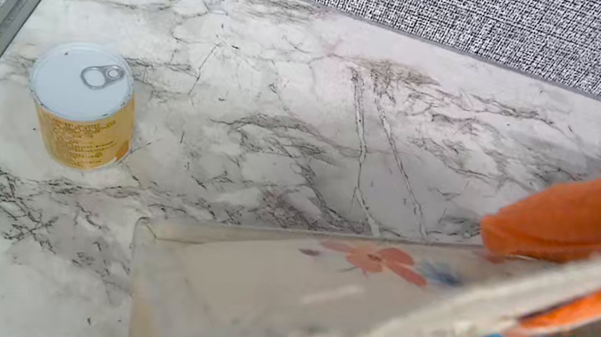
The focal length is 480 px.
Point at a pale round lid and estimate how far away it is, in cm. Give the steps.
Pixel: (82, 77)
Endpoints: (30, 81), (132, 81)
Apparent span = 132 − 30 = 102 px
Real span ≈ 7.4 cm
Distance from the camera = focal length × real span / apparent span = 480 × 7.4 / 102 = 34.8 cm
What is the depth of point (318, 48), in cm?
52.6
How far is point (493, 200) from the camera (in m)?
0.47
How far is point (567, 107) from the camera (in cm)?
56.5
